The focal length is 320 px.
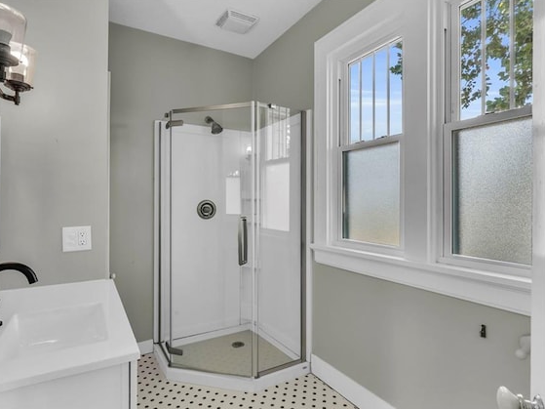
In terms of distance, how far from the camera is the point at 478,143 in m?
1.45

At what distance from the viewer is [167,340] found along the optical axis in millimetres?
2517

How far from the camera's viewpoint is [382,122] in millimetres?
1914

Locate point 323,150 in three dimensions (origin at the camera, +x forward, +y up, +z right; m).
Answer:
(2.23, 0.37, 0.35)

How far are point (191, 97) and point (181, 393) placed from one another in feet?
7.60

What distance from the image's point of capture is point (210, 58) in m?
2.94

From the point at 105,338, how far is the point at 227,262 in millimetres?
1409

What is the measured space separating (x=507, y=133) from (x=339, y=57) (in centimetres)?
117

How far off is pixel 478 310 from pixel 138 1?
274 cm

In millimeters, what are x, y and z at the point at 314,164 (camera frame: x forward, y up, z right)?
(2329, 288, 301)

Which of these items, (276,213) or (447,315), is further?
(276,213)

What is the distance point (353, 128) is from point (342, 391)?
169cm

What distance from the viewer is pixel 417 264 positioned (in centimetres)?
159

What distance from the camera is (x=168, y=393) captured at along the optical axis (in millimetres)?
2081

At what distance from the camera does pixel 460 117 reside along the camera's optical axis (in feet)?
4.99

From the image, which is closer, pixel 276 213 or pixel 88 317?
pixel 88 317

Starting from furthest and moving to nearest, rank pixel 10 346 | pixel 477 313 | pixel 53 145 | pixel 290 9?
pixel 290 9 > pixel 53 145 > pixel 477 313 > pixel 10 346

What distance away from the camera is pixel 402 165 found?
175 centimetres

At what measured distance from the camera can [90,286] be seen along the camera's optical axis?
1.69 m

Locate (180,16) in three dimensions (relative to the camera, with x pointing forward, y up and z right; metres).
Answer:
(2.44, 1.43, -0.70)

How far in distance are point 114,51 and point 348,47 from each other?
5.88 ft

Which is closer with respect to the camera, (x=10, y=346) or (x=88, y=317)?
(x=10, y=346)

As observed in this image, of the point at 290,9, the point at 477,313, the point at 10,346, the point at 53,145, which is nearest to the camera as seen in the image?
the point at 10,346
